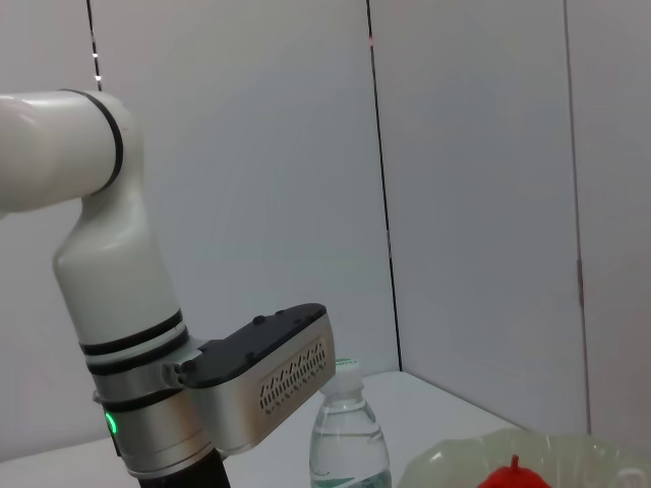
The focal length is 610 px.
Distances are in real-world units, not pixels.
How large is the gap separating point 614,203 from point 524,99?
0.16 metres

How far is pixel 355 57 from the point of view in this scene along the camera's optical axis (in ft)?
3.11

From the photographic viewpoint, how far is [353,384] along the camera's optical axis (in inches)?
17.55

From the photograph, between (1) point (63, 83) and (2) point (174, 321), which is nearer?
(2) point (174, 321)

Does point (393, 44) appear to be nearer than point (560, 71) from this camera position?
No

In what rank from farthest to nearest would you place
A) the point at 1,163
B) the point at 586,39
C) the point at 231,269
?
the point at 231,269
the point at 586,39
the point at 1,163

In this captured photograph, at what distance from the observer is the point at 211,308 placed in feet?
2.94

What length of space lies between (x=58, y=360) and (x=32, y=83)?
1.188ft

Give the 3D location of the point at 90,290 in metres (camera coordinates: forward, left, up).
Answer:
(0.324, 0.126, -0.023)

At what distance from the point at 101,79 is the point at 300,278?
391 mm

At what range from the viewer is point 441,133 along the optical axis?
32.11 inches

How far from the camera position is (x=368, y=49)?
955mm

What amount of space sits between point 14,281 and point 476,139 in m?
0.61

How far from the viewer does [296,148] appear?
3.037 ft

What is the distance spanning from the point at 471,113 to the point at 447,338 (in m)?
0.31

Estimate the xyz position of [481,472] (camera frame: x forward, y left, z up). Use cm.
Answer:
(56.9, -13.6, -20.8)

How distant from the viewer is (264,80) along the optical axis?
0.90m

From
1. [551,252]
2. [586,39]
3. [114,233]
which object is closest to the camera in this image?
[114,233]

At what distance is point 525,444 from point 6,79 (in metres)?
0.74

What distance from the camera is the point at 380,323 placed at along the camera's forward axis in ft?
3.26

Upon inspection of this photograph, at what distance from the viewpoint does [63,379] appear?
83.0cm

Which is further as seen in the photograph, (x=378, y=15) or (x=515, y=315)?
(x=378, y=15)

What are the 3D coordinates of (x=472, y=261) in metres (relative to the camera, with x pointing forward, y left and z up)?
(0.789, -0.179, -0.021)
